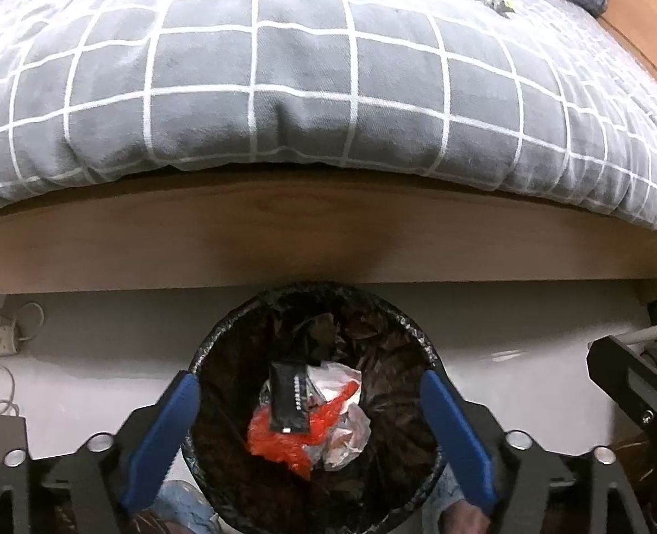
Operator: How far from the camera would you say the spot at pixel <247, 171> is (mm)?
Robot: The camera is 199 mm from the spot at pixel <247, 171>.
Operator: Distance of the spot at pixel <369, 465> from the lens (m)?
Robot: 0.369 m.
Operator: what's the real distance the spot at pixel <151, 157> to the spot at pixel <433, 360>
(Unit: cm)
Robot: I get 32.1 cm.
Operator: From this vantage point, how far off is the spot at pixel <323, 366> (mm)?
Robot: Maybe 480 mm.
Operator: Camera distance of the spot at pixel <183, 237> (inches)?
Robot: 9.8 in or so.
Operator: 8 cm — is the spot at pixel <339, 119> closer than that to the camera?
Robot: No
